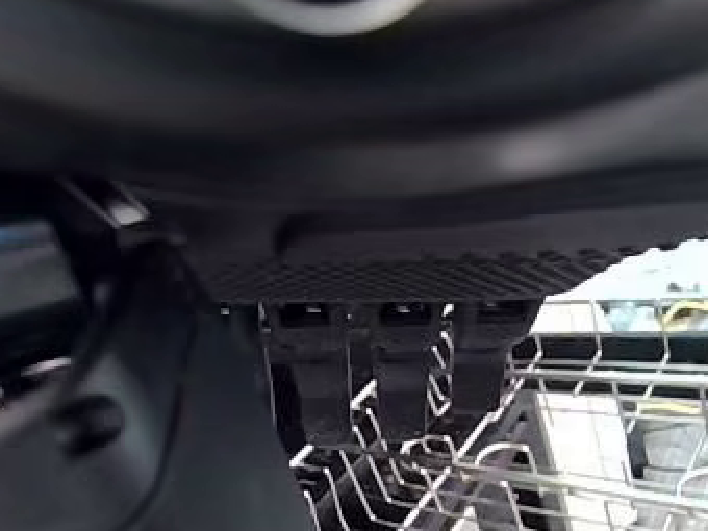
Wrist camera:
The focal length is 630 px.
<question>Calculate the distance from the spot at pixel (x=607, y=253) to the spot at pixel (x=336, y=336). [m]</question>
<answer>0.076m</answer>
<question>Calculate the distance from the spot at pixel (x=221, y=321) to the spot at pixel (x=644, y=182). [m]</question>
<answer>0.045m</answer>
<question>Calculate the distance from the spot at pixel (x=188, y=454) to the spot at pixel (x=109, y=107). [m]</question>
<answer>0.029m</answer>
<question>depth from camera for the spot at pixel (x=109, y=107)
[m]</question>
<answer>0.053m</answer>
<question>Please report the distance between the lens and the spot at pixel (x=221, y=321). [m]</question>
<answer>0.062m</answer>
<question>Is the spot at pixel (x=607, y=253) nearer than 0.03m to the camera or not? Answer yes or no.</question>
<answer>no</answer>
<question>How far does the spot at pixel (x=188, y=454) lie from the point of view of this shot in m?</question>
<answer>0.053m</answer>
